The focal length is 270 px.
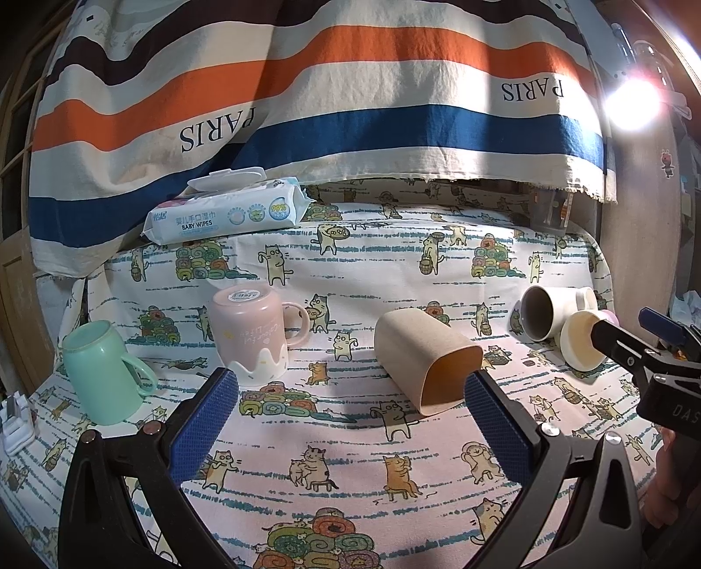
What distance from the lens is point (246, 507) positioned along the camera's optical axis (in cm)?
13.0

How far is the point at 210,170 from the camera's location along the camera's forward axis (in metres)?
0.332

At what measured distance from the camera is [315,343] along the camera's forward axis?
1.129ft

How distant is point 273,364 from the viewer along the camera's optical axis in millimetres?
270

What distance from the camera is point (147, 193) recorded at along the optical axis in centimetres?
25.5

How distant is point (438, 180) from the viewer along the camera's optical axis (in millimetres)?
465

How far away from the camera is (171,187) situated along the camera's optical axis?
11.19 inches

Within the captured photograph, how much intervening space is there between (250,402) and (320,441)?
8.1cm

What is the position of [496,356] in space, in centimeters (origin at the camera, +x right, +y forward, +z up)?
(19.0, 30.5, -8.3)

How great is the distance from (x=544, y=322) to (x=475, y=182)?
31.0 centimetres

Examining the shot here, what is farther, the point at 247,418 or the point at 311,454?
the point at 247,418

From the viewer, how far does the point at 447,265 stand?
34.0cm

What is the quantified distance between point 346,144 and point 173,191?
9.94 inches

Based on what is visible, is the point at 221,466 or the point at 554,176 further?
the point at 554,176

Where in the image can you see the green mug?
[98, 372]

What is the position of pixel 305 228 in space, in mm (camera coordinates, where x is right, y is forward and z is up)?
(-52, 313, 76)

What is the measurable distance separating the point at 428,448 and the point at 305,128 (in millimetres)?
389

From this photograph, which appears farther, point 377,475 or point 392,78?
point 392,78

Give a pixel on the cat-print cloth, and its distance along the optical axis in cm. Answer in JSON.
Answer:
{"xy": [350, 472], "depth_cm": 16.7}

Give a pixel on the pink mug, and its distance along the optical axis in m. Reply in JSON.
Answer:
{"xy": [255, 335], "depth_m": 0.248}
